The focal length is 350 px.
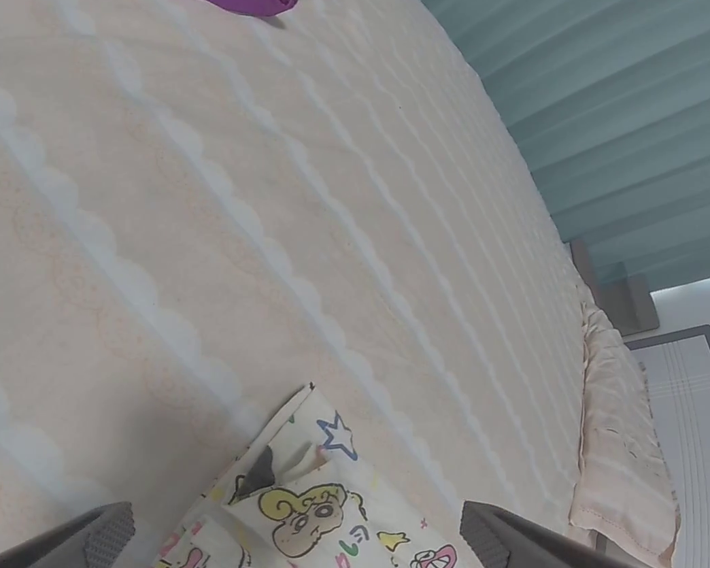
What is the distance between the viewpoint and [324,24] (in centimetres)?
36.9

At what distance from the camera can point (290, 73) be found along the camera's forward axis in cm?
27.9

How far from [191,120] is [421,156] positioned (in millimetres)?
286

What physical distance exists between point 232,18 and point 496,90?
1.255 m

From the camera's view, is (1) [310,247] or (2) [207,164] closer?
(2) [207,164]

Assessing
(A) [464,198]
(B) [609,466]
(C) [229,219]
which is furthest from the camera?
(B) [609,466]

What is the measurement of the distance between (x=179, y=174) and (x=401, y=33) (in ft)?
2.001

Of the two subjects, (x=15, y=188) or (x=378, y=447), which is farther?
(x=378, y=447)

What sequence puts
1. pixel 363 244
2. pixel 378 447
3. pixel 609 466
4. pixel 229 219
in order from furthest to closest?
1. pixel 609 466
2. pixel 363 244
3. pixel 378 447
4. pixel 229 219

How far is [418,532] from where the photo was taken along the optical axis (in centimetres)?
21.4

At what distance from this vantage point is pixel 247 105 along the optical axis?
22.7 cm

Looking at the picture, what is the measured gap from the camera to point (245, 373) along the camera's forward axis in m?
0.162

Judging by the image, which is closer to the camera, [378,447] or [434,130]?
[378,447]

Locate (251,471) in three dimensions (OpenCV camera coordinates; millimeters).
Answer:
(-46, 86, 142)

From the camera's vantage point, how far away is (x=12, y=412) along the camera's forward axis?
0.275 feet

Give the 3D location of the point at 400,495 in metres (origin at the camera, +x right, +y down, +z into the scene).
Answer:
(0.034, 0.139, 0.211)

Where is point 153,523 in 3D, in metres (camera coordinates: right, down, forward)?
(-0.079, 0.096, 0.106)

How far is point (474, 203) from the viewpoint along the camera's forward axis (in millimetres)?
503

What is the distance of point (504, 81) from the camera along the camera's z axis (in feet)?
3.930

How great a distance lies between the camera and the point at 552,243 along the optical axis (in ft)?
3.136

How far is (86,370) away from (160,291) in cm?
4.8

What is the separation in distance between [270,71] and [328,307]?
0.197m

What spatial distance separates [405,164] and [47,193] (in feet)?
1.061
